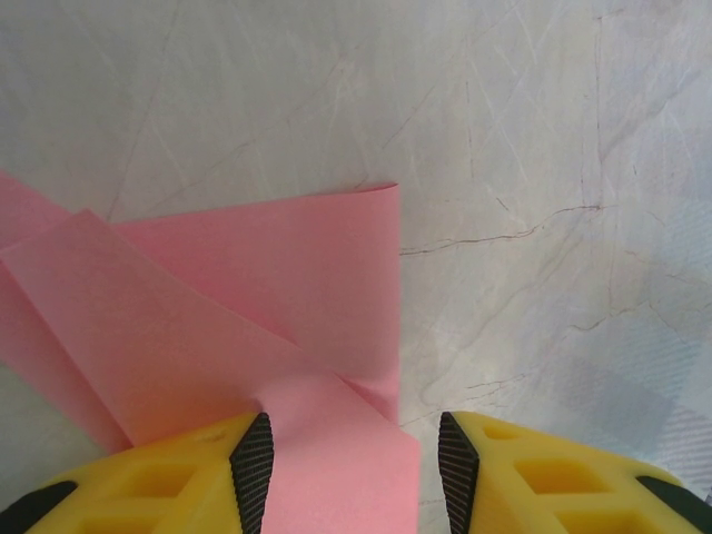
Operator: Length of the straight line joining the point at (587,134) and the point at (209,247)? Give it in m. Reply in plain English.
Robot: Straight line: 0.116 m.
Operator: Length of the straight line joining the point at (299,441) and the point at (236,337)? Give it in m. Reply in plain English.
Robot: Straight line: 0.033 m.
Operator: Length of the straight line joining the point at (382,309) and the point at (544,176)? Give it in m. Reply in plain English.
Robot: Straight line: 0.063 m.
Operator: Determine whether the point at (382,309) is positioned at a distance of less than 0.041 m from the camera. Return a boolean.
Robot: False
